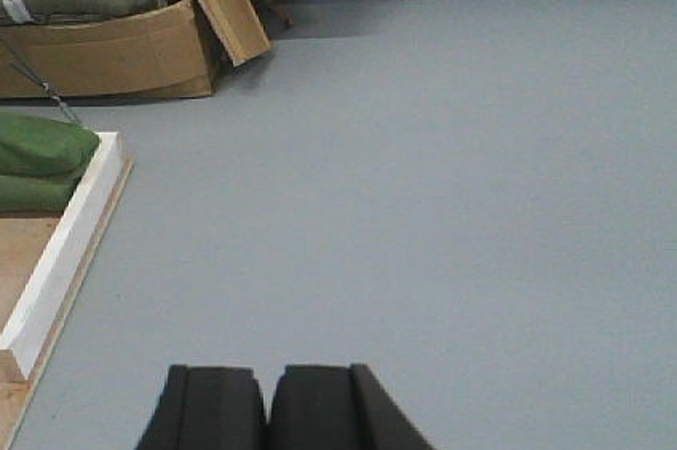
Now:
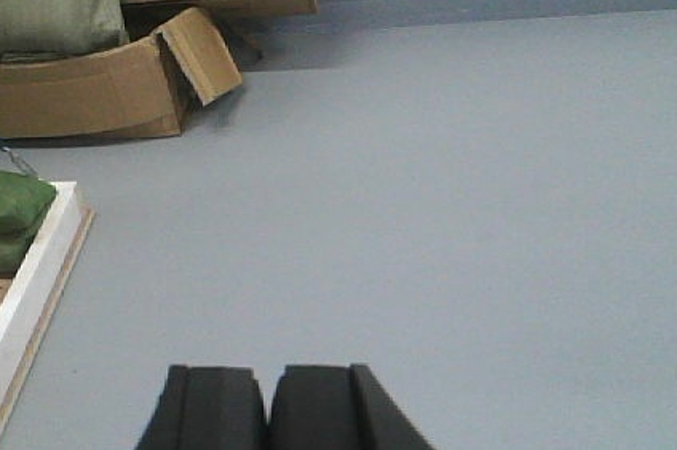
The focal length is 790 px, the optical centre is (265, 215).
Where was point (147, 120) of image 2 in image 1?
[182, 80]
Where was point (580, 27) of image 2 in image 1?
[593, 0]
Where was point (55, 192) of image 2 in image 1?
[98, 140]
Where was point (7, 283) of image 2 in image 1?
[55, 220]
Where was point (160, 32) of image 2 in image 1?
out of view
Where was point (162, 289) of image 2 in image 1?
[196, 228]
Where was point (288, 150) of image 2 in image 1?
[313, 109]
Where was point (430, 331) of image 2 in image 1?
[442, 264]
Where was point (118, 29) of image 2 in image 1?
out of view
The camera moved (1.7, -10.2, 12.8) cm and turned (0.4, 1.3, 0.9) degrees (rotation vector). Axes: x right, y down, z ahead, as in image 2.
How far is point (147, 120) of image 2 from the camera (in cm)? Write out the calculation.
In image 1: (182, 80)
Lens distortion: small
Without the rotation = (182, 80) rotated by (-0.4, -1.3, -0.9) degrees = (162, 87)
Parallax in y = 87 - 120 = -33 px
Pixels from centre = 87 - 215 = -128 px
Depth = (focal length * move down - pixels from centre * move ahead) / parallax = (790 * (-10.2) - (-128) * 12.8) / (-33) = (-8058 - (-1638.4)) / (-33) = -6419.6 / (-33) = 194.5 cm
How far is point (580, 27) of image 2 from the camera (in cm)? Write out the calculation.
In image 1: (593, 0)
Lens distortion: small
Without the rotation = (593, 0) rotated by (-0.4, -1.3, -0.9) degrees = (568, 3)
Parallax in y = 3 - 27 = -24 px
Pixels from centre = 3 - 215 = -212 px
Depth = (focal length * move down - pixels from centre * move ahead) / parallax = (790 * (-10.2) - (-212) * 12.8) / (-24) = (-8058 - (-2713.6)) / (-24) = -5344.4 / (-24) = 222.7 cm
